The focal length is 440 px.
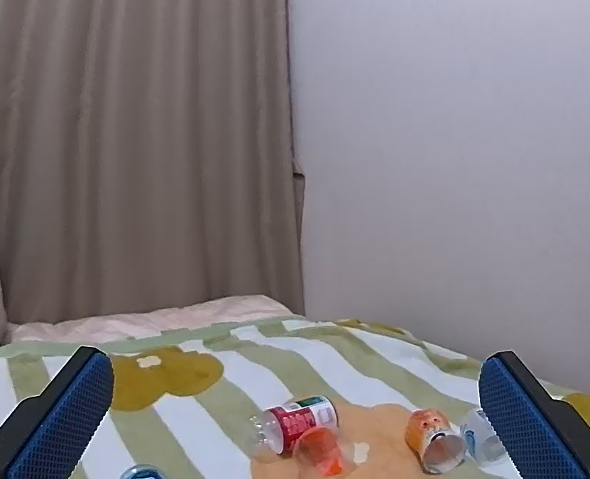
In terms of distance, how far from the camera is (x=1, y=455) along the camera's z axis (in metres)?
0.062

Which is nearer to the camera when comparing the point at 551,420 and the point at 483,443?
the point at 551,420

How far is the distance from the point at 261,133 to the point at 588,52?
922 millimetres

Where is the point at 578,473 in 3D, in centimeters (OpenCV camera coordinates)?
(5.4, 4.4, 6.2)

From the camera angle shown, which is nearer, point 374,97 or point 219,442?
point 219,442

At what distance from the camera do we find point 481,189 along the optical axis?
90.5 cm

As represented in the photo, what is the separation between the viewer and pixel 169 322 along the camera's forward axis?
1.071 meters

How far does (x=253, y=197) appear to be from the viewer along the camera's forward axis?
1.275 metres

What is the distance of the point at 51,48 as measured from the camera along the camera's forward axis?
2.975ft

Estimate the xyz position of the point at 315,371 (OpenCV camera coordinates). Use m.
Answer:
(0.035, 0.224, 0.721)

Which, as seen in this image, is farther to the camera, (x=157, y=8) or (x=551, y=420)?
(x=157, y=8)

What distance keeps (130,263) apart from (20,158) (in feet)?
1.304

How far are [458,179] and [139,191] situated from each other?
78.4cm

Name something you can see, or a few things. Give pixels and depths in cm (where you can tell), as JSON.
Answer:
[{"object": "clear orange cup", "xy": [321, 452]}, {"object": "orange printed cup", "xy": [434, 438], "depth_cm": 48.8}, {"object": "white wall", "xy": [476, 111], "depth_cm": 88.2}, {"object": "red-labelled cup", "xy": [294, 421], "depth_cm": 54.5}]

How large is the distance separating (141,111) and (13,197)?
399 mm

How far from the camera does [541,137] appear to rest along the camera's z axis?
760mm

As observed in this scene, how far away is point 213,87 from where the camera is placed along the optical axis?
3.825 ft

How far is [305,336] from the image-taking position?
85.1 centimetres
